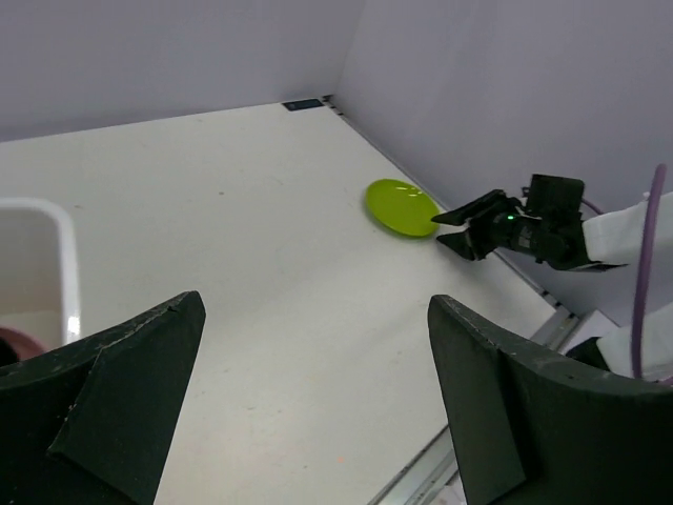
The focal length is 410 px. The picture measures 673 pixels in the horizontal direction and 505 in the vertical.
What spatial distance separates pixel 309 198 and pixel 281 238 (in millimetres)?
117

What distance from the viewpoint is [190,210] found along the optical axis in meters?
0.629

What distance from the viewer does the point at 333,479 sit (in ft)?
1.451

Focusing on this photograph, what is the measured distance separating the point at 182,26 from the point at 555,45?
0.600m

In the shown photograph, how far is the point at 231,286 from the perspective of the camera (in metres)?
0.564

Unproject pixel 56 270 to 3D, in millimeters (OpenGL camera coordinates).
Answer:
(-266, -14, -399)

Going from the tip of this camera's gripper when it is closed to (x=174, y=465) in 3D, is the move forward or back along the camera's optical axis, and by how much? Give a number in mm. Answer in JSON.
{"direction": "forward", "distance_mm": 258}

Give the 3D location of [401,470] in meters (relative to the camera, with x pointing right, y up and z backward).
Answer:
(0.083, -0.245, -0.469)

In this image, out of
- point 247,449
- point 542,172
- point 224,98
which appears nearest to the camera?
point 247,449

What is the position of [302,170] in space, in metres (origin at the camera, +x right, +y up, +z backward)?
(-0.049, 0.160, -0.775)

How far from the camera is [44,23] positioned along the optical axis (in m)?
0.545

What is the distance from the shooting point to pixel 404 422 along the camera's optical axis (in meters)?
0.509

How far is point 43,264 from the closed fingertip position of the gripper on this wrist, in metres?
0.363

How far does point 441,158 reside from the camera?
868mm

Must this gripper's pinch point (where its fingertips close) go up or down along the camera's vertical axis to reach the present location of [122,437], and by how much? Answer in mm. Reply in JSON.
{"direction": "down", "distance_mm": 25}

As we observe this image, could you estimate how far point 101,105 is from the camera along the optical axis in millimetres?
673

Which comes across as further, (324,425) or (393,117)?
(393,117)

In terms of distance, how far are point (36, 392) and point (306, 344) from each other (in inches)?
18.97

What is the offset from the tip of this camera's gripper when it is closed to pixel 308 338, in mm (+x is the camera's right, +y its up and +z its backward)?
(-21, -91, -397)

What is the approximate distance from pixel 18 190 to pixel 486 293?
2.388ft

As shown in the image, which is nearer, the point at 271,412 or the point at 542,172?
the point at 271,412

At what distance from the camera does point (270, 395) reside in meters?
0.483

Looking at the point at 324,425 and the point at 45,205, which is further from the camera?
the point at 324,425

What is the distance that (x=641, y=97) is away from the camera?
0.593 meters

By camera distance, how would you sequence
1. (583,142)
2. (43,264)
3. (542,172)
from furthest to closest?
(542,172) → (583,142) → (43,264)

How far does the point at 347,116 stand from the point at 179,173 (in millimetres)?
492

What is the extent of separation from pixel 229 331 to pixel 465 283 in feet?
1.335
